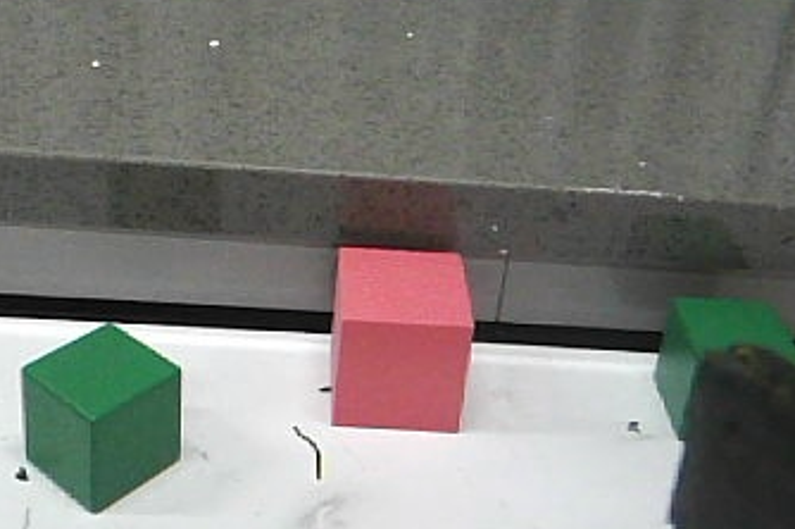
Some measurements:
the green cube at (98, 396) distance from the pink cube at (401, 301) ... 14.0cm.
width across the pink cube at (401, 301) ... 6.0cm.
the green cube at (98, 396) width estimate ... 7.4cm.
